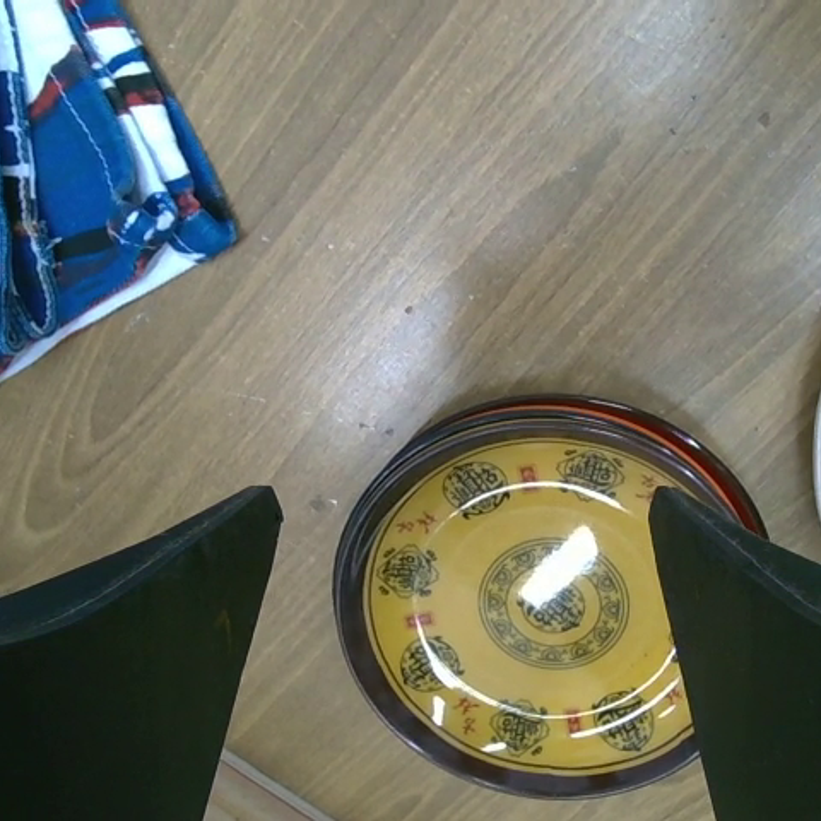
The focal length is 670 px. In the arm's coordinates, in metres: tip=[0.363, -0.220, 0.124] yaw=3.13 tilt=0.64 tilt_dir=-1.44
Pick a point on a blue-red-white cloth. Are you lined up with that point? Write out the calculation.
Blue-red-white cloth: at (81, 197)
Spot straight below the gripper: (494, 423)
Gap right in the picture ≈ -0.151 m
Gap up in the picture ≈ 0.074 m
Picture right, in the arm's axes = (cos(yaw), sin(yaw)) = (cos(3.13), sin(3.13)) = (-1.000, 0.012)
Picture up, in the arm's axes = (-sin(yaw), cos(yaw)) = (-0.012, -1.000)
Move = gap right × picture right + gap up × picture up = -0.151 × (-1.000, 0.012) + 0.074 × (-0.012, -1.000) = (0.150, -0.076) m
Goal = tip + move = (0.363, -0.220) + (0.150, -0.076) = (0.513, -0.296) m
Length of the move = √(0.150² + (-0.076)²) = 0.168 m
Lined up (within 0.02 m)? 0.168 ≥ 0.02, so no
